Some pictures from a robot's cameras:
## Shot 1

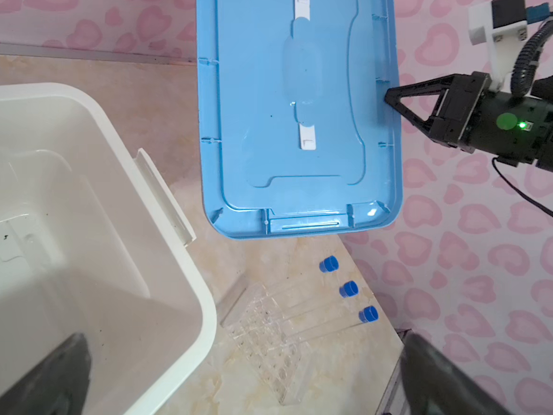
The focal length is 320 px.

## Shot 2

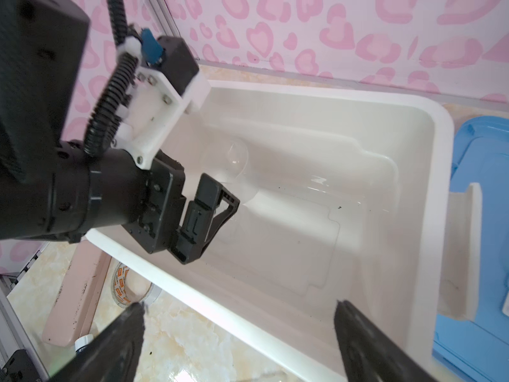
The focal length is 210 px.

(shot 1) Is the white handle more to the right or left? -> left
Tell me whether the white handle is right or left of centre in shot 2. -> right
